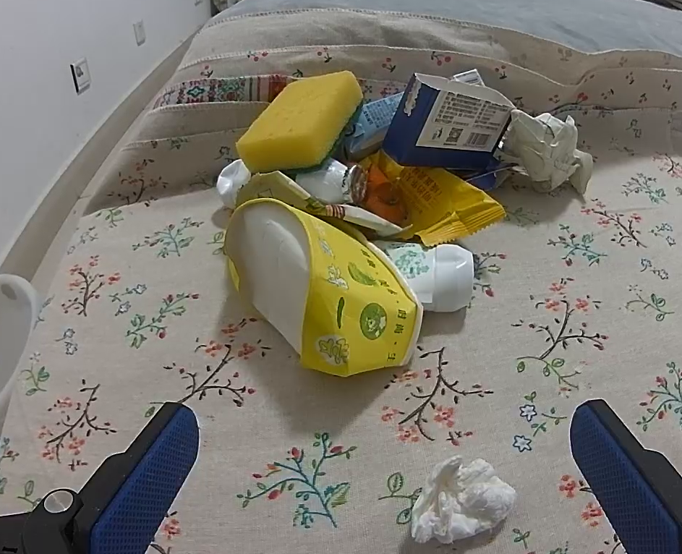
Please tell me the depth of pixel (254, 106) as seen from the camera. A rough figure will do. 34 centimetres
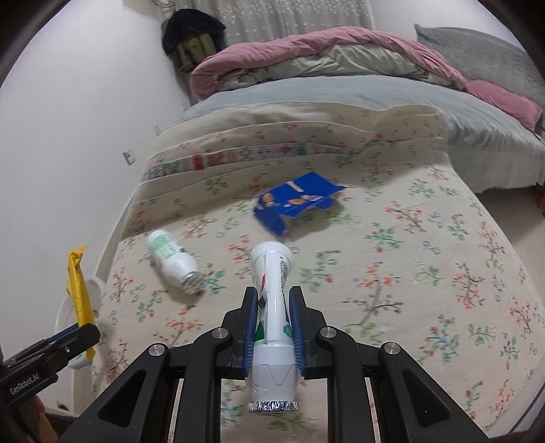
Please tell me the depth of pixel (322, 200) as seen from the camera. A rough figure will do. 23 centimetres
